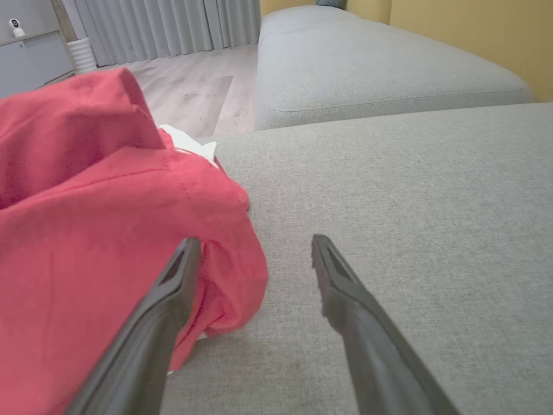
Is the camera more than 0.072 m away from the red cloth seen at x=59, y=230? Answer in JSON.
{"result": true}
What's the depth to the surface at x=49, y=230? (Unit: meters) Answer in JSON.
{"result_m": 0.095}
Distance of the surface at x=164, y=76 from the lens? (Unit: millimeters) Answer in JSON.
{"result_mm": 2492}
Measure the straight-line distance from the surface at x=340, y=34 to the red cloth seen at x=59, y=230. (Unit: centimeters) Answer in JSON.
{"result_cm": 109.1}
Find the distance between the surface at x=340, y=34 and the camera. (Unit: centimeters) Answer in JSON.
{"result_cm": 97.1}
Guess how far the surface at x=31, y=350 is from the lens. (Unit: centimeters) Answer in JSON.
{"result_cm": 9.7}
